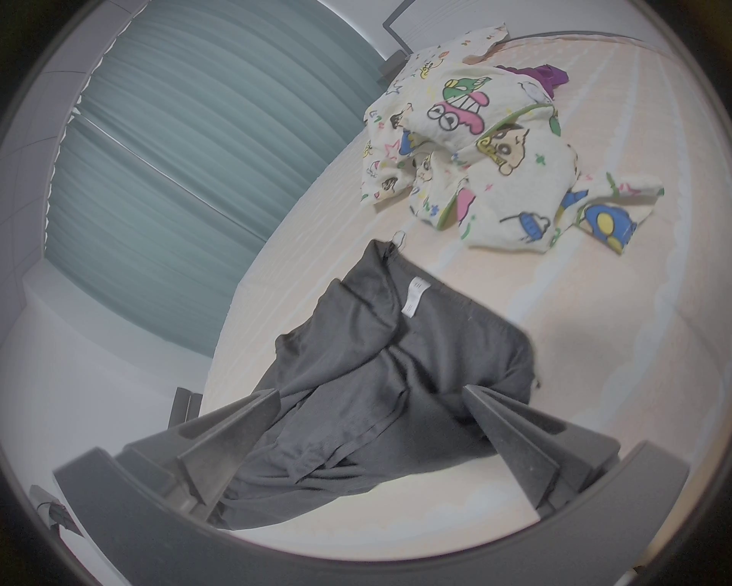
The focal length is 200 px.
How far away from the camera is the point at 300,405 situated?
191 mm

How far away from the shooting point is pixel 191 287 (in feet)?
4.770

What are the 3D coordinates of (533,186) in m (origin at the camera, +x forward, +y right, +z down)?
(0.087, 0.101, -0.065)

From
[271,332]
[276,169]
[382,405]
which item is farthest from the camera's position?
[276,169]

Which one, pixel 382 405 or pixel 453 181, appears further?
pixel 453 181

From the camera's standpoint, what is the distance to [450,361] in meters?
0.116

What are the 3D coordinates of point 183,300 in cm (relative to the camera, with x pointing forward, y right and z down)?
(148.4, -175.9, 5.8)

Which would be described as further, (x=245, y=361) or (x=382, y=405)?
(x=245, y=361)

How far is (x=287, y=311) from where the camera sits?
0.355m

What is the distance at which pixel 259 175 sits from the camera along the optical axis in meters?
1.195

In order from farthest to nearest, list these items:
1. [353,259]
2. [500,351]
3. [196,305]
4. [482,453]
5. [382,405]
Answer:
[196,305] → [353,259] → [382,405] → [500,351] → [482,453]

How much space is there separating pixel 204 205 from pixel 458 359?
1.794m

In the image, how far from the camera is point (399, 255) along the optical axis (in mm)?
205

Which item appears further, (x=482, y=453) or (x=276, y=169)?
(x=276, y=169)

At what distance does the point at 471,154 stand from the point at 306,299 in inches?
11.56

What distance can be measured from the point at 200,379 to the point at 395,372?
2.552 m

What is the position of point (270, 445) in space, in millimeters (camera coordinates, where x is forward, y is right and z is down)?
(185, -113, 180)

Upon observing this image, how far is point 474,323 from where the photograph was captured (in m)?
0.120

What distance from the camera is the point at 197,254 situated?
133.2cm

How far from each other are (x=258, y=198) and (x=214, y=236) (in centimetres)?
48.7

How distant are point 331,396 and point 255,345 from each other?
1.067 feet

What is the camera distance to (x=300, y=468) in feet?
0.443

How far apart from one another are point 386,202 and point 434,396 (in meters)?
0.278
